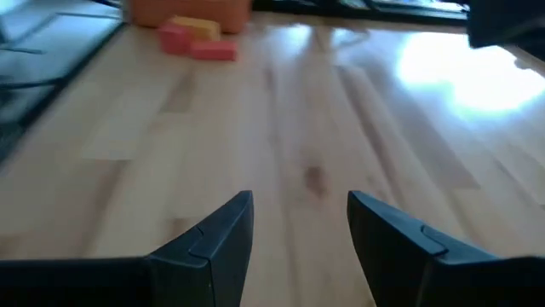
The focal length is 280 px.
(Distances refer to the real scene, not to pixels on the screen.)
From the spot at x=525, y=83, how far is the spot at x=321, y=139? 37.7 cm
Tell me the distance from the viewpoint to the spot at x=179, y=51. 37.4 cm
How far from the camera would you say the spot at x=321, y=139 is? 27.7 cm
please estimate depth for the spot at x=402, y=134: 29.6 cm
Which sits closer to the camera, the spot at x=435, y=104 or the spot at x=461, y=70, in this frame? the spot at x=435, y=104
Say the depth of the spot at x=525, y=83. 42.2 cm
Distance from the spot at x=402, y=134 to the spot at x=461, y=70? 23.7 cm
